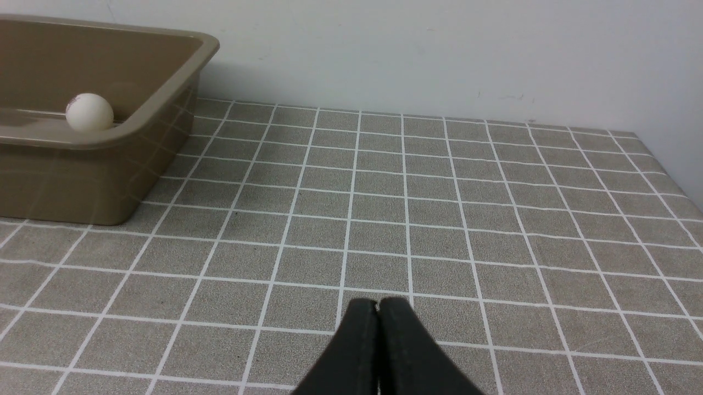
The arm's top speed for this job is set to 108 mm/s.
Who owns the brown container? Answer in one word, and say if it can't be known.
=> Unknown
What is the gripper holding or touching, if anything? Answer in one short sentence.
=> The gripper doesn't appear to be holding or touching anything.
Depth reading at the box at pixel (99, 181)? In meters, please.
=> 0.348 meters
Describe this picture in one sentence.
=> A dark gripper points over a grey surface marked with a grid of white lines, with a brown open container and a round white object at the left and a pale wall behind.
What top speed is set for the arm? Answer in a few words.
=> 108 mm/s
